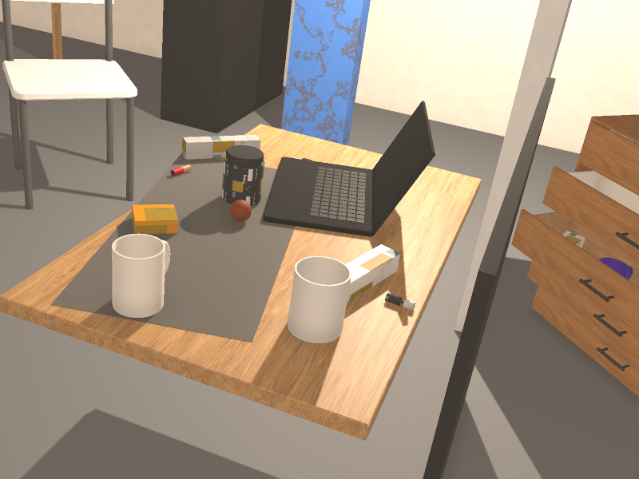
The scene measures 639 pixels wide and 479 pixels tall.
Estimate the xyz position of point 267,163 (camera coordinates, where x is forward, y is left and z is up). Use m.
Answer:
(1.724, 0.122, 0.180)

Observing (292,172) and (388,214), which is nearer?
(388,214)

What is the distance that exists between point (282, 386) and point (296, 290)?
153mm

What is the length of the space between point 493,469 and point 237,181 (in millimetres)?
1016

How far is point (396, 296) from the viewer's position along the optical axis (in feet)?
4.08

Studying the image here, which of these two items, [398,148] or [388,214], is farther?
[398,148]

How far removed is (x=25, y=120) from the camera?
2603mm

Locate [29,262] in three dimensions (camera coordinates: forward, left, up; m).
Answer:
(2.446, 0.972, -0.076)

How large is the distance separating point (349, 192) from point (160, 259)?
60.2cm

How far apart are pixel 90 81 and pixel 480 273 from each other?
2.29 metres

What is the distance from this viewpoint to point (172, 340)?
1.08 metres

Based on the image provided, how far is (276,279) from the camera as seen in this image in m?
1.27

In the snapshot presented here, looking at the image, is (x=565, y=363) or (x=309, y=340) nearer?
(x=309, y=340)

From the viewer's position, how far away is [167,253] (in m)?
1.18

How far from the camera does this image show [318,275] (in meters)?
1.16

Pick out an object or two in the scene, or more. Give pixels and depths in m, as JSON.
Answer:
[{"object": "mug", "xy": [317, 301], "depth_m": 1.085}, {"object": "box", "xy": [154, 219], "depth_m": 1.347}, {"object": "ball", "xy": [240, 210], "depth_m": 1.415}, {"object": "battery", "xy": [400, 301], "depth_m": 1.237}]

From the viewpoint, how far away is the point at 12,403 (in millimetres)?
1859

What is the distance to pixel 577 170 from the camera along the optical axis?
2336 millimetres
